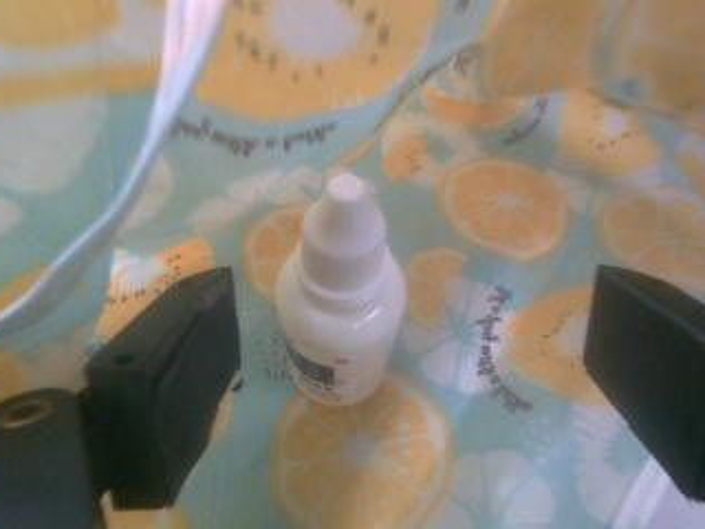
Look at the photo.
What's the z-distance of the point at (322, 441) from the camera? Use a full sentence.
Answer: The point at (322, 441) is at a depth of 5.3 inches.
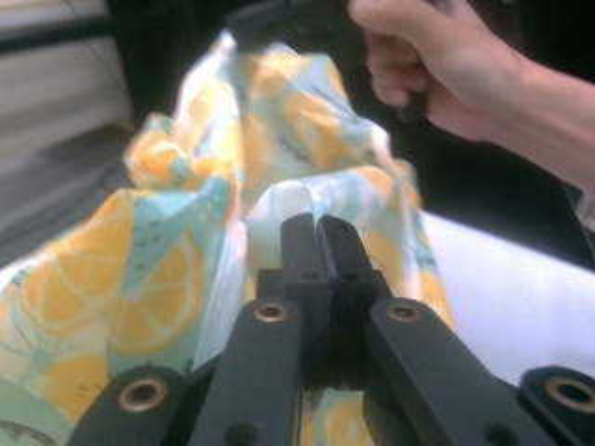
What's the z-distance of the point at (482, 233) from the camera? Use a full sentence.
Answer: The point at (482, 233) is at a depth of 21.4 inches.
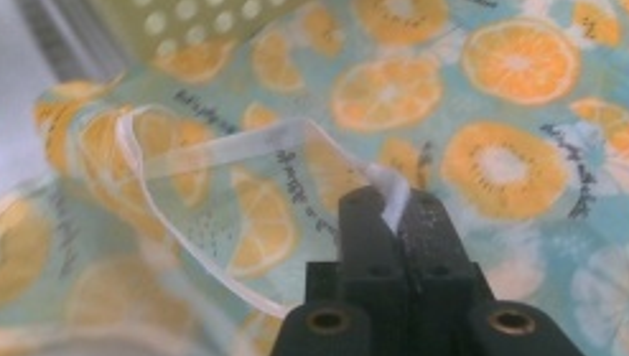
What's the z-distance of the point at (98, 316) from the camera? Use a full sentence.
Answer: The point at (98, 316) is at a depth of 7.7 inches.
